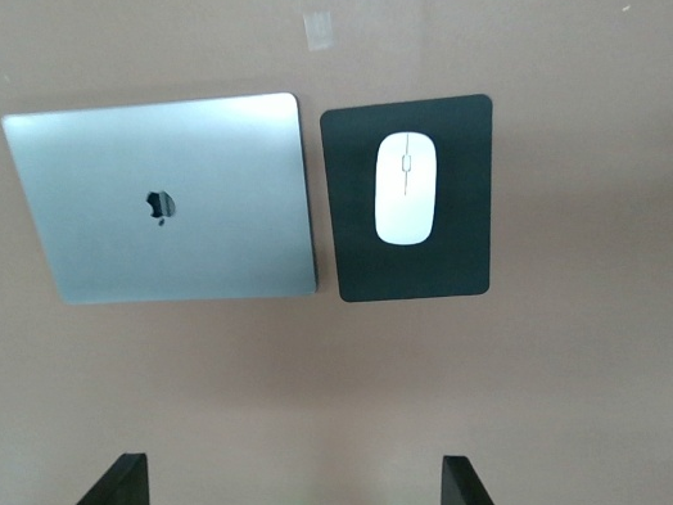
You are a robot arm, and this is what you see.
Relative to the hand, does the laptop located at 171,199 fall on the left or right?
left

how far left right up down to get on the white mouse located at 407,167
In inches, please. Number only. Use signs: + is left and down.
-3.4, -5.5

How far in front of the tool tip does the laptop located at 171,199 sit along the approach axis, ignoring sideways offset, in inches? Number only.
14.3

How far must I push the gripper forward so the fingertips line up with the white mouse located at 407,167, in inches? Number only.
12.7

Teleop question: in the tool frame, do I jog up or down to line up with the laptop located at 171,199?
up

